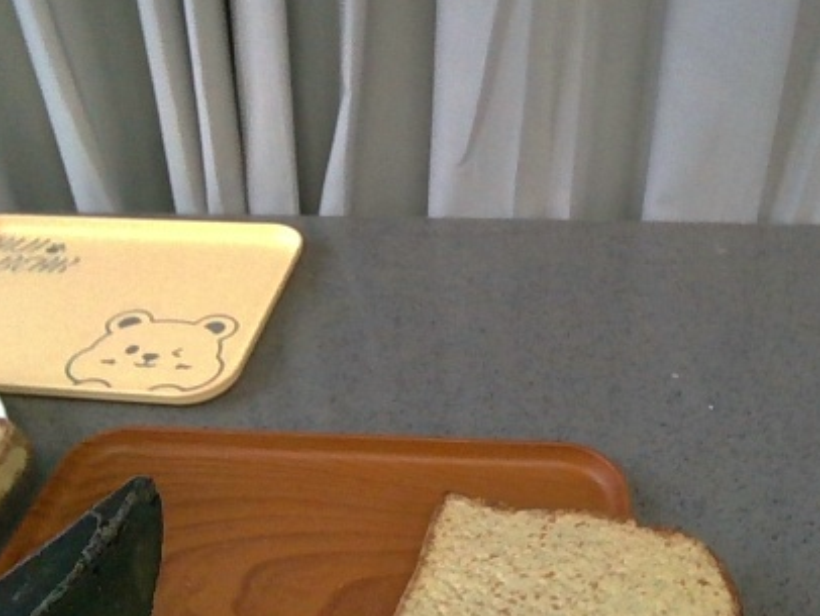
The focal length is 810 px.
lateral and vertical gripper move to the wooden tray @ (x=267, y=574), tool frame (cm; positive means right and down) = -9, 23
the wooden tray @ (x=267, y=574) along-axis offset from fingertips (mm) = 200
